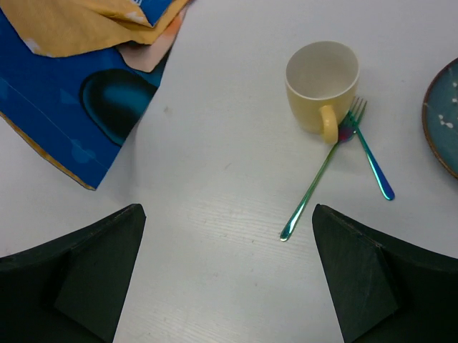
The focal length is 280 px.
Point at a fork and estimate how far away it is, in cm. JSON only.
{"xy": [348, 126], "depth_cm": 37.0}
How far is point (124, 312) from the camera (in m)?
0.374
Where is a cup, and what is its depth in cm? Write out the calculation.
Pixel: (323, 71)
Opposite edges: (302, 127), (335, 42)
Apparent size = sqrt((335 - 302)^2 + (127 - 42)^2) = 91 px
Real size ≈ 10.6 cm
Distance = focal length * real size / apparent size = 280 * 10.6 / 91 = 32.6 cm
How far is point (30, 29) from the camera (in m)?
0.385
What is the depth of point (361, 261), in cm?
9.2
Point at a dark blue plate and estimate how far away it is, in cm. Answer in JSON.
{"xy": [441, 98], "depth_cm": 33.5}
